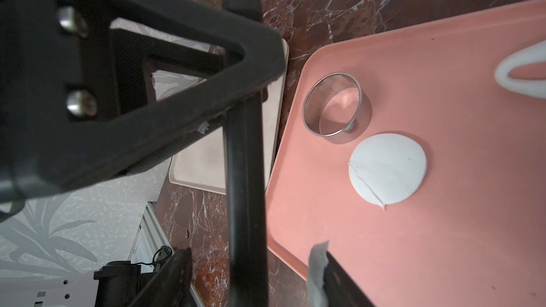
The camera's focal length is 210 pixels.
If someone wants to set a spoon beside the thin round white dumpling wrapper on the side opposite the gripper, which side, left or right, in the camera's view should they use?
right
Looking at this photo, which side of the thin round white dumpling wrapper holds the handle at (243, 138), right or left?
left
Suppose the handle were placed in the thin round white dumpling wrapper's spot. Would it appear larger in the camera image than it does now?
no
